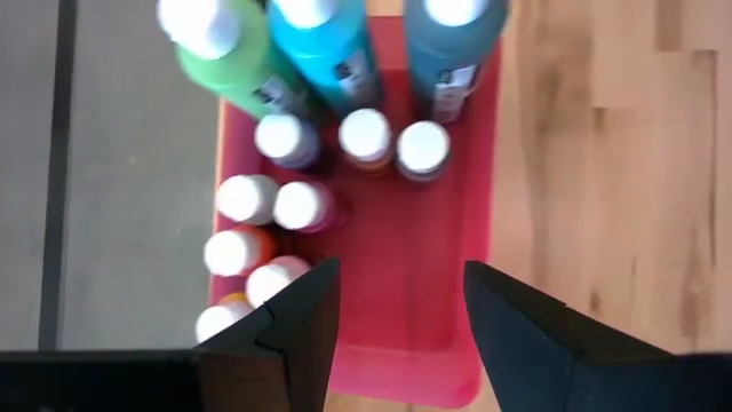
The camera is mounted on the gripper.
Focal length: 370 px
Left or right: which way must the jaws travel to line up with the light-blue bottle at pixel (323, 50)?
Left
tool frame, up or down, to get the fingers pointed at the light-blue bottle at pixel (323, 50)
Up
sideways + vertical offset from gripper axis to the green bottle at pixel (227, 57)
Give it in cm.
Left 8.0 cm; up 6.4 cm
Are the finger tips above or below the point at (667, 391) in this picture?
Above
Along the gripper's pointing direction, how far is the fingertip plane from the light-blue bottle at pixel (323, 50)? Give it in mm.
Around 102 mm
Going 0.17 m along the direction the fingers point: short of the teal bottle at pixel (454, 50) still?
No
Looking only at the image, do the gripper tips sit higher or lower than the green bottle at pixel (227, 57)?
Lower
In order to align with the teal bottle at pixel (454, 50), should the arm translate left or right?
Right
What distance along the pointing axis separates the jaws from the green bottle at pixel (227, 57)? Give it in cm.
Around 9.9 cm
